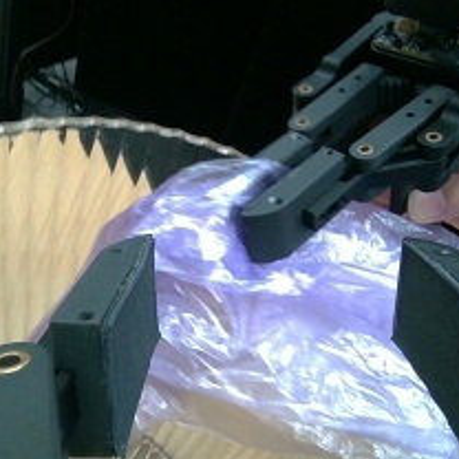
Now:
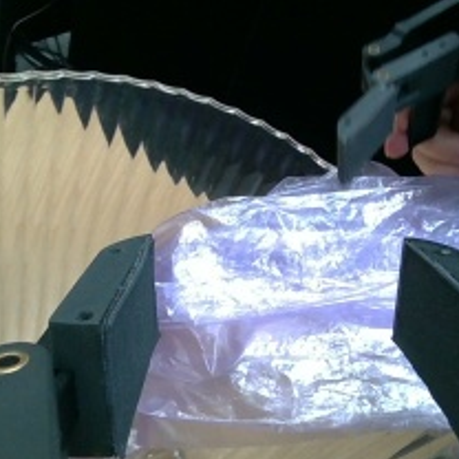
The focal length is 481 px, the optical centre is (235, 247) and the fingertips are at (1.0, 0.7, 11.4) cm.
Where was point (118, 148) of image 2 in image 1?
[119, 180]
